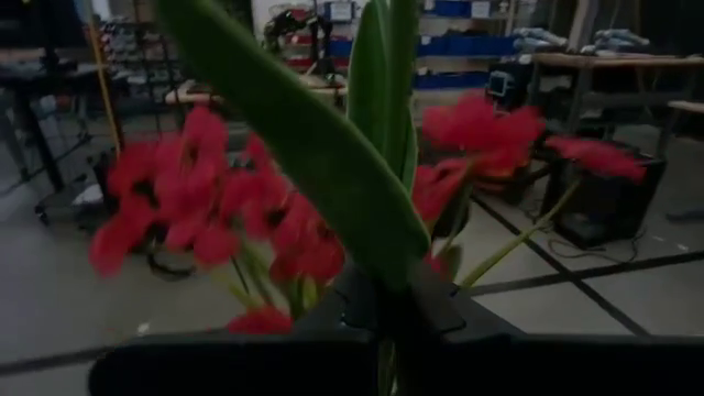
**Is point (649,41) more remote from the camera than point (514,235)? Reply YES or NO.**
YES

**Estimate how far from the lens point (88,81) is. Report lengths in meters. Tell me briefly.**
2.18 metres, roughly.

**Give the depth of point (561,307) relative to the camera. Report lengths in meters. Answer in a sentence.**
It's 1.75 metres away.

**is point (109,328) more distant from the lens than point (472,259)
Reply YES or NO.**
NO

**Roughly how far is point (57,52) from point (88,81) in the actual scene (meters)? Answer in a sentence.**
It comes to 0.20 metres.

